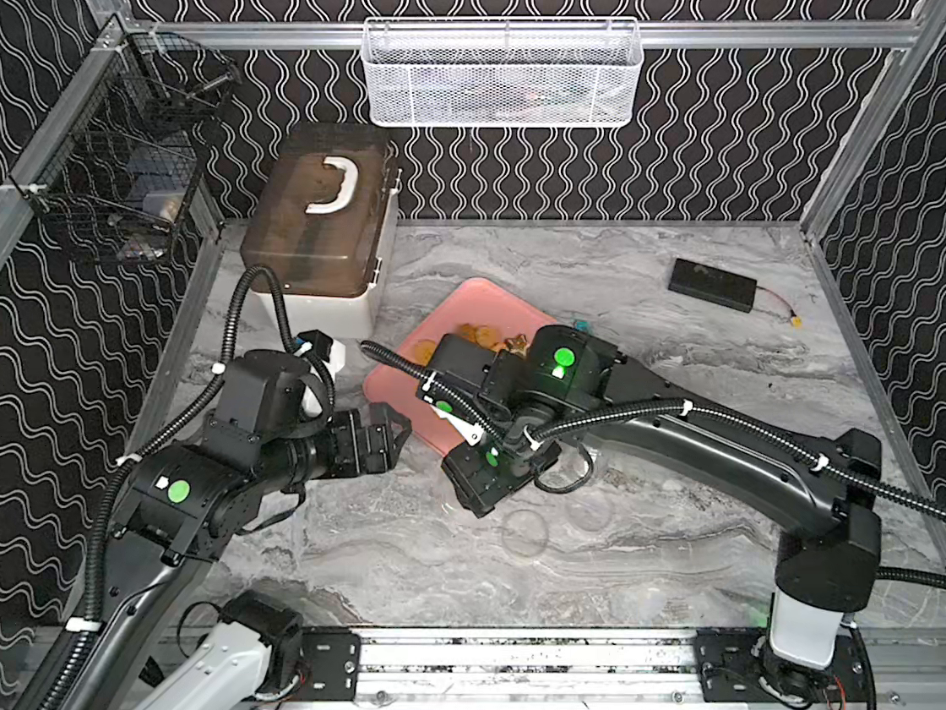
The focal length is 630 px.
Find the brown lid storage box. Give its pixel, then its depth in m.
(323, 213), 0.963 m
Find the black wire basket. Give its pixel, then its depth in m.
(116, 164), 0.956 m
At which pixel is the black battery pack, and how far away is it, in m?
(695, 280), 1.120 m
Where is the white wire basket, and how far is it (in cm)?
(470, 65), 60.8 cm
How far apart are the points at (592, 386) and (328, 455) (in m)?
0.278
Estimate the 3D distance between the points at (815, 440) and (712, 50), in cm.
73.8
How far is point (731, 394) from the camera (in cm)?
99.1
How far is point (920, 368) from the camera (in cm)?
96.6
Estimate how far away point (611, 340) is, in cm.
105.9
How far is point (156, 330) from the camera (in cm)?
108.1
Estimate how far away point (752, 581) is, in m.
0.830
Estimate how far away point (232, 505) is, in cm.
46.9
